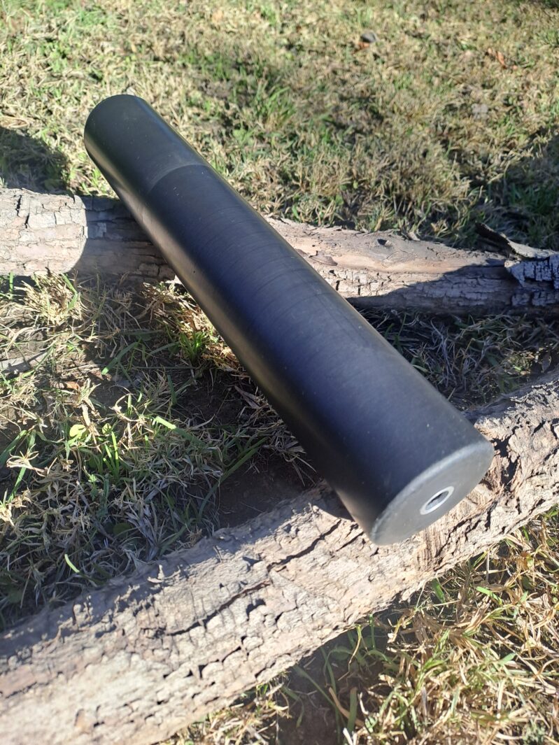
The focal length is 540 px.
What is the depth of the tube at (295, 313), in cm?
24.7
